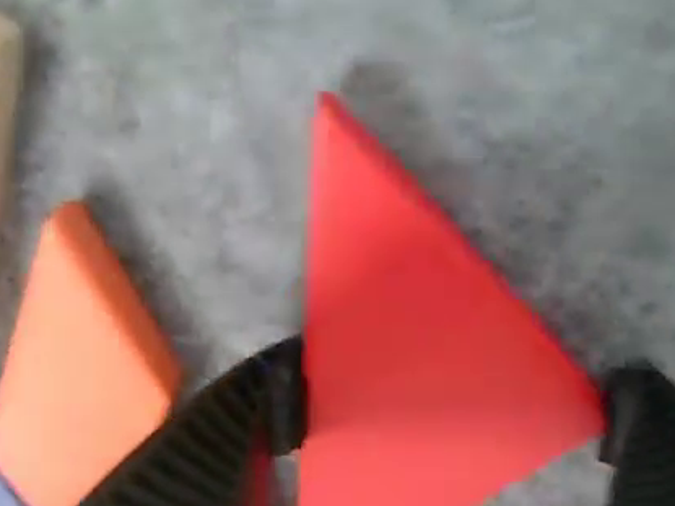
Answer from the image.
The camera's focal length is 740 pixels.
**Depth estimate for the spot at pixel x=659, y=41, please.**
0.089 m.

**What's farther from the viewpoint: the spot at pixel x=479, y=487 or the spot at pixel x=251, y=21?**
The spot at pixel x=479, y=487.

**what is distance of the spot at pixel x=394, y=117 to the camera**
0.098 m.

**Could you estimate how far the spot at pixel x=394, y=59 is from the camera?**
0.094 m.

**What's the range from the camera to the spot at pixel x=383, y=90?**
0.096 m.

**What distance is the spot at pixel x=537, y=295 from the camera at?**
0.109 m.

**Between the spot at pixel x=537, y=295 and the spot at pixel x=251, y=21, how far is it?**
0.056 m.

